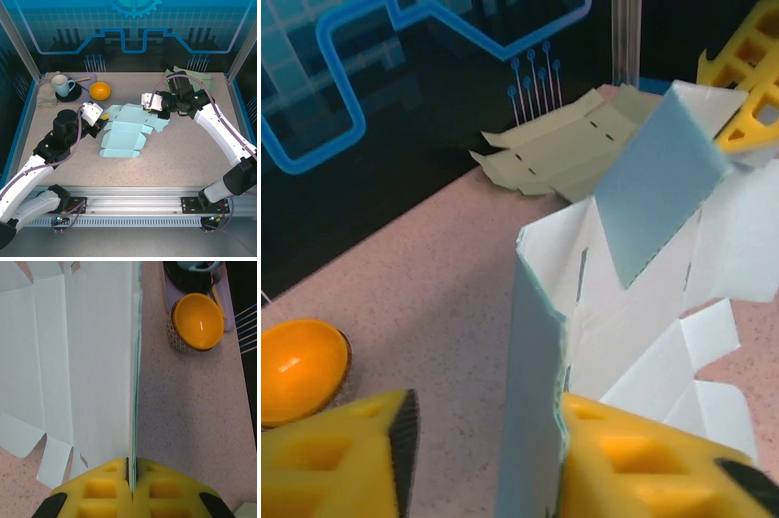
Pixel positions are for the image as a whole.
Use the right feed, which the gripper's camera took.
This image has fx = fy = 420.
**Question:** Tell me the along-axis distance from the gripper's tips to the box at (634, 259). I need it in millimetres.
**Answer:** ~51 millimetres.

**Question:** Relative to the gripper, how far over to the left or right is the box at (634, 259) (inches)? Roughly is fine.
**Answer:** 2 inches to the right.

